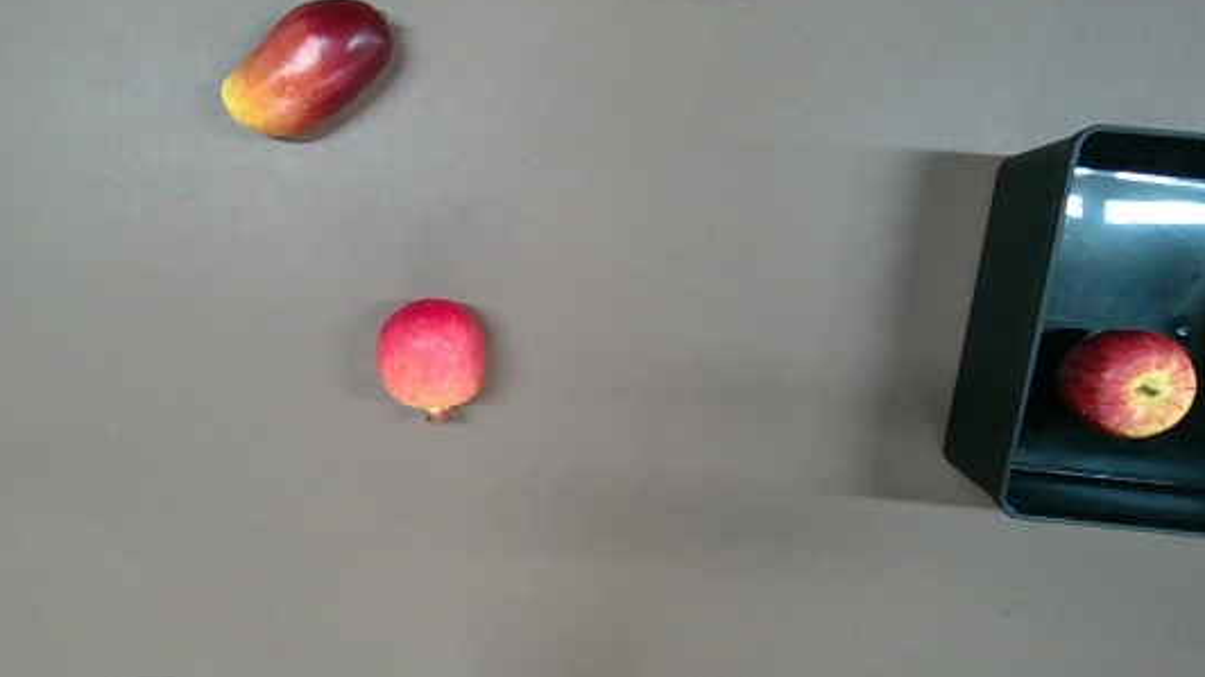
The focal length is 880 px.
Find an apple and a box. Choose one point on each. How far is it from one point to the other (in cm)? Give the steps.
Apple: at (1126, 383), depth ≈ 57.0 cm
Box: at (1002, 331), depth ≈ 57.2 cm
Difference in the image plane ≈ 8.8 cm
Depth difference = 57.2 - 57.0 = 0.2 cm
Straight-line distance = √(difference in the image plane² + depth difference²) = √(8.8² + 0.2²) = 8.8 cm
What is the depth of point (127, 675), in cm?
71.8
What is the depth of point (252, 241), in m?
0.65
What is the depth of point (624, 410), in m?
0.66
